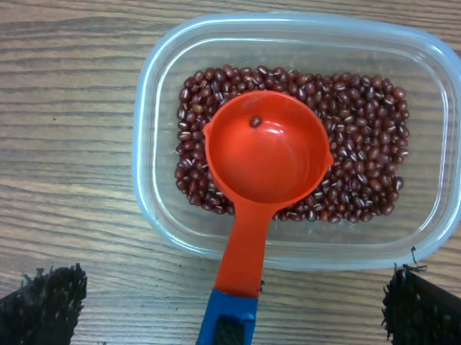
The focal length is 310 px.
**What is the forward (approach-axis) distance from the jaw tips to the red scoop at [268, 164]? Tell me briefly.**
About 8.7 cm, forward only.

**How far vertically does the red scoop at [268, 164] sit from the gripper's forward line, in the gripper's own frame? Tell me briefly.**
Approximately 0.3 cm up.

**Operator question: is the red scoop at [268, 164] on the right of the gripper?**
Yes.

